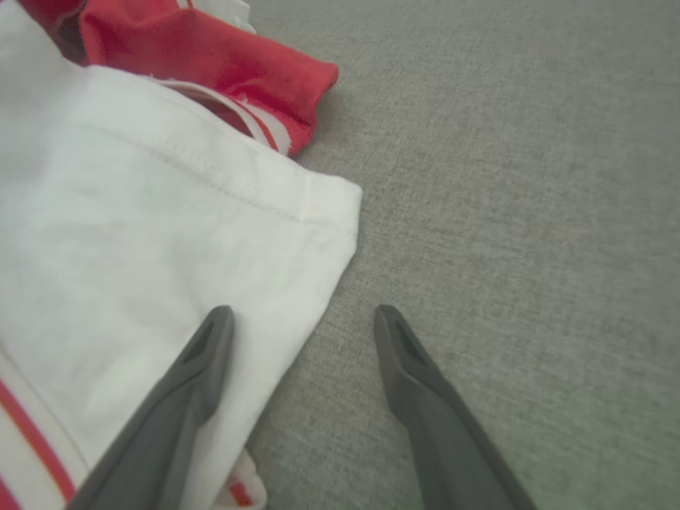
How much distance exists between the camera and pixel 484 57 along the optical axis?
6.78 inches

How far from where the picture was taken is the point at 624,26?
17.6 centimetres

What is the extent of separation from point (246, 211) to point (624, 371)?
10.7 cm

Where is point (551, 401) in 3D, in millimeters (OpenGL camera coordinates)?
(49, -35, -85)

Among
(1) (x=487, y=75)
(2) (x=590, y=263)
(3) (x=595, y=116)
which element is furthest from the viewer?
(1) (x=487, y=75)

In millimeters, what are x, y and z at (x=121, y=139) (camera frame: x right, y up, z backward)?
(-64, 34, -97)

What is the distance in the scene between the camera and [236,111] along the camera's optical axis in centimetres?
11.5

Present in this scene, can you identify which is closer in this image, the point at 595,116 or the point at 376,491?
the point at 376,491

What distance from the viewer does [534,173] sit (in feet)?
0.412

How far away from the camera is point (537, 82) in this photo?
0.156m

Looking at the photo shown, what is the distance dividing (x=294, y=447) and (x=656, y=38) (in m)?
0.223

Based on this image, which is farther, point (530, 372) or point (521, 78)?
point (521, 78)

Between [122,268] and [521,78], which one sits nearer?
[122,268]

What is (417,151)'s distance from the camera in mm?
139

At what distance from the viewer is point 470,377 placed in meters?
0.090

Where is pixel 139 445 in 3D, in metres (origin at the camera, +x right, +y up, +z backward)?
(-0.036, -0.035, -0.056)

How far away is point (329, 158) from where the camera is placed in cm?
14.2

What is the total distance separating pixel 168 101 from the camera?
0.337ft

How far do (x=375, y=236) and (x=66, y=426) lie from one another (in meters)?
0.103

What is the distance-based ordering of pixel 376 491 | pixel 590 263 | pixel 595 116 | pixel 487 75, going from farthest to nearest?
pixel 487 75
pixel 595 116
pixel 590 263
pixel 376 491

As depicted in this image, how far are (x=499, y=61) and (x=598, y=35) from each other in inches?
1.90

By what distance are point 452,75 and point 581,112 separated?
0.053 metres

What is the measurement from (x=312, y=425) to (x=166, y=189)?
0.257 feet
